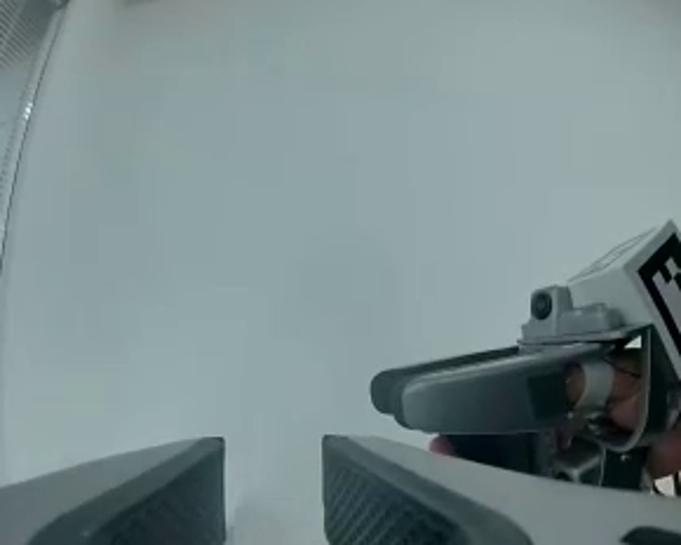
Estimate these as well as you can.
Of the spot at (102,90) and the spot at (59,393), the one sitting further away is the spot at (102,90).
The spot at (210,412) lies at roughly 91.6 cm from the camera.
The estimated depth of the spot at (278,468) from the camera is 89.5 cm.
The distance of the spot at (210,412) from the spot at (59,393) is about 53.5 cm.
Comparing the spot at (564,73) and the spot at (233,372), the smaller distance from the camera belongs to the spot at (233,372).
The estimated depth of the spot at (520,123) from the camera is 107.4 cm.
